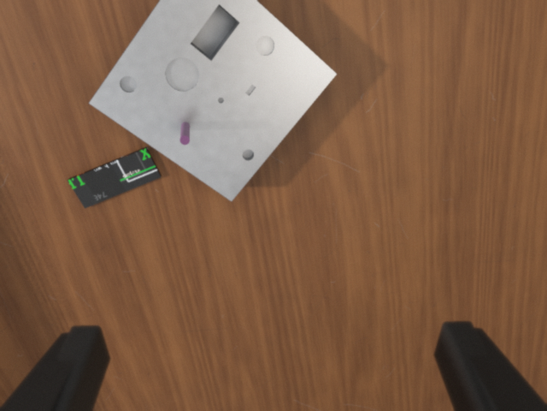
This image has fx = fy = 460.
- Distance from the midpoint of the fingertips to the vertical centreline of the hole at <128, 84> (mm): 73
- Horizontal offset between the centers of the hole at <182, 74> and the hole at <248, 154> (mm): 92
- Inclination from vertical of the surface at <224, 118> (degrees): 90
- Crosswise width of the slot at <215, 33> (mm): 22
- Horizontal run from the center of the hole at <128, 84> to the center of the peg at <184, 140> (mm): 58
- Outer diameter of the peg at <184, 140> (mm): 8
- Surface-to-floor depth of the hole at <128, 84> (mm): 5
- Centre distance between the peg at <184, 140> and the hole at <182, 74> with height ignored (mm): 45
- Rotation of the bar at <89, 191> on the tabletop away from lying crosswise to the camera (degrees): 20
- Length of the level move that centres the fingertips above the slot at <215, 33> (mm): 53
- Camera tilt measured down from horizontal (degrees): 65
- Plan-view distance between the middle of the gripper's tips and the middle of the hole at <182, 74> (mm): 33
